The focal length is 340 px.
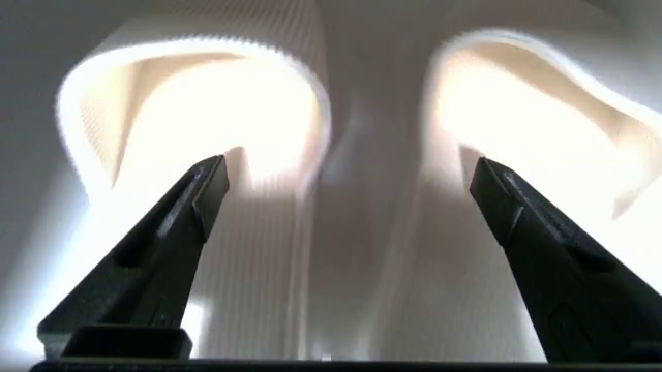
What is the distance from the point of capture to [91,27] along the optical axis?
186mm
